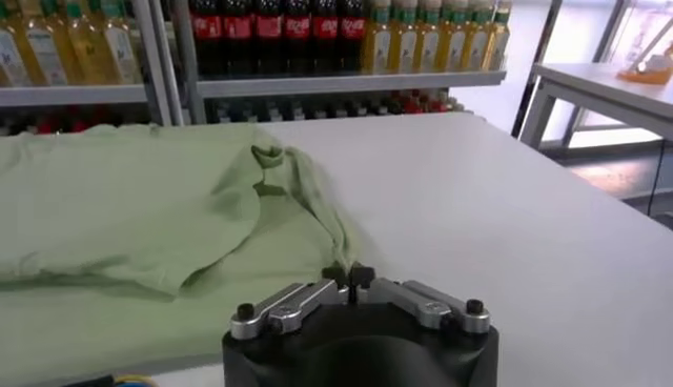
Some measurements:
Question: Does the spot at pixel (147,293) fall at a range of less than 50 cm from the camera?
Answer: Yes.

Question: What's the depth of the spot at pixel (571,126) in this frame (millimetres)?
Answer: I'd estimate 2141 mm.

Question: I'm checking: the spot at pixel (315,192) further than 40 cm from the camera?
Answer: No.

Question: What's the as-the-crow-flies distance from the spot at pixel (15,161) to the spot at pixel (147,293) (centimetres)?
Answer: Best guess: 25.6 cm.

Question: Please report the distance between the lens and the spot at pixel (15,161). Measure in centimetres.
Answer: 34.2 cm from the camera.

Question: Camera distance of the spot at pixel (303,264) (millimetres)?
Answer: Depth: 261 mm.

